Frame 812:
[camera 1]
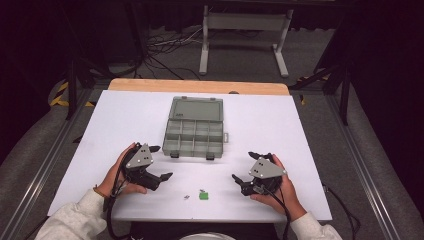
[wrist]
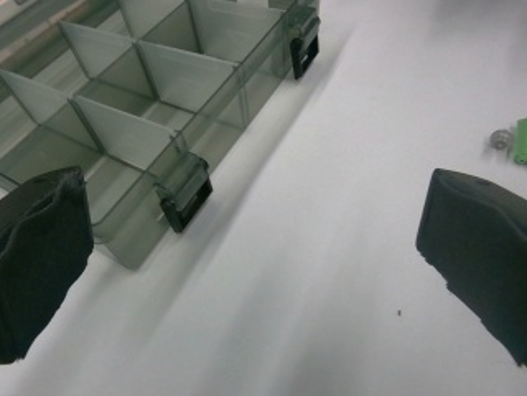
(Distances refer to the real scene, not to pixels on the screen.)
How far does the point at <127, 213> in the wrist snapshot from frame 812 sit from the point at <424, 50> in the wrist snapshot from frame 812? 20.2 cm.
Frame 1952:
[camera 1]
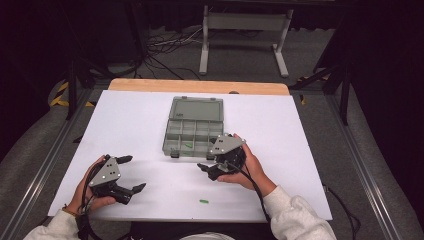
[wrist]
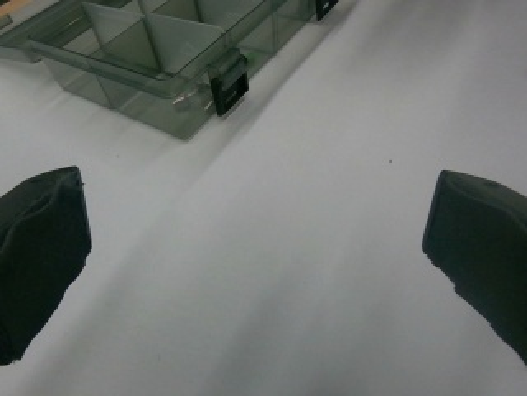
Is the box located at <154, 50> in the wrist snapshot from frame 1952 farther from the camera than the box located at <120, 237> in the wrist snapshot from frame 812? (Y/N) Y.
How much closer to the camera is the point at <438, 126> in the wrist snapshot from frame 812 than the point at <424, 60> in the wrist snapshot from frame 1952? 3.7 cm.
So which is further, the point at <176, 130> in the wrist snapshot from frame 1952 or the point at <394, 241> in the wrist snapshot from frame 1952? The point at <176, 130> in the wrist snapshot from frame 1952.
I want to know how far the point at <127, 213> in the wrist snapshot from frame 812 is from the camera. 12.7 cm.
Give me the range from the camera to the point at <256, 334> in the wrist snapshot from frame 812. 13.6 cm.
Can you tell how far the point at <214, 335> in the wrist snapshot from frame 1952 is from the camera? 13.5 cm.
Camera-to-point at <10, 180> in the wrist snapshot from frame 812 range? 13.2 cm.
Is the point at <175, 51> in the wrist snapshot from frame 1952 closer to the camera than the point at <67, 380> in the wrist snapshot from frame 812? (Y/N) N.
